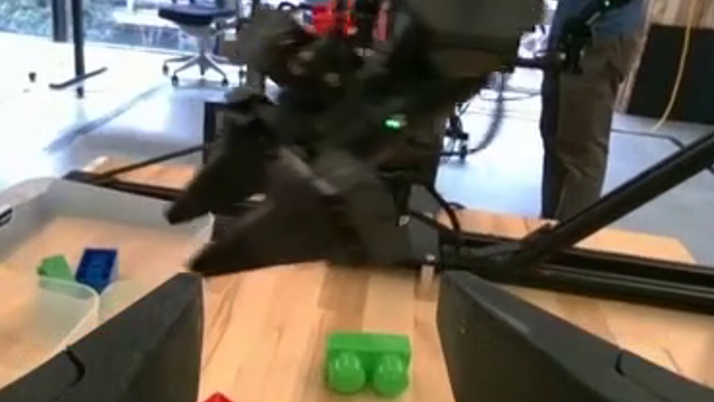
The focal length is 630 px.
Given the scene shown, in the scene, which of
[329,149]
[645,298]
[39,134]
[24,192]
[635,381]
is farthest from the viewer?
[39,134]

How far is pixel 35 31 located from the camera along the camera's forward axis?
4.719 metres

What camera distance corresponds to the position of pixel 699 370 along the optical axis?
0.560m

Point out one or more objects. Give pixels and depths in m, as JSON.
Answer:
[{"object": "person", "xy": [599, 16], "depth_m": 1.814}]

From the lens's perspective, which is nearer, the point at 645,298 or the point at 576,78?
the point at 645,298

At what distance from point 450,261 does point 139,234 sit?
1.046ft

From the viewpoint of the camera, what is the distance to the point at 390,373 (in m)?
0.462

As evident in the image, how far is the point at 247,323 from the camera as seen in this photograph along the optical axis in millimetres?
534

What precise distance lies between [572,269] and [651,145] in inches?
150.74

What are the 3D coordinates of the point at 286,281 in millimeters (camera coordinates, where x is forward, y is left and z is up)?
(609, 71, -78)

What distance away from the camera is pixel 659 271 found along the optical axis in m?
0.676

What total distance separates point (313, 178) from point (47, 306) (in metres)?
0.266

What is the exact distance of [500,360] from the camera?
8.8 centimetres

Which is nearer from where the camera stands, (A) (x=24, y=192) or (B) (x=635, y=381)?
(B) (x=635, y=381)

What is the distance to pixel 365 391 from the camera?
0.472m

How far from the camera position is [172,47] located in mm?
4695

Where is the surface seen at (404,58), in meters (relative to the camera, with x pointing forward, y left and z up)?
(0.342, -0.024, 0.076)

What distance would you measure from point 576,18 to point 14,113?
3243 millimetres
